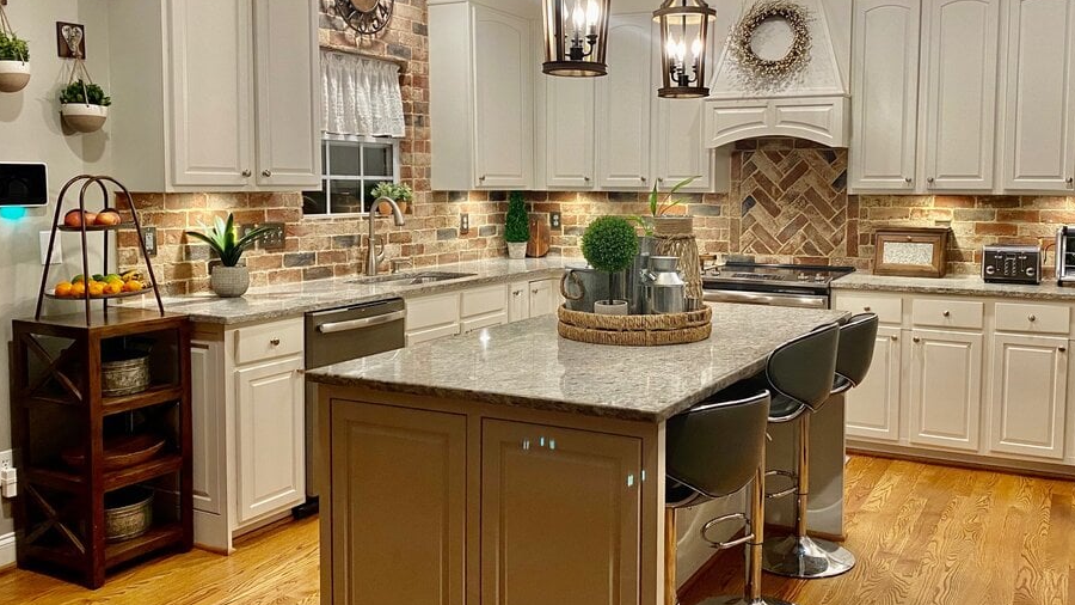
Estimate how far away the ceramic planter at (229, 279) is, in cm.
402.7
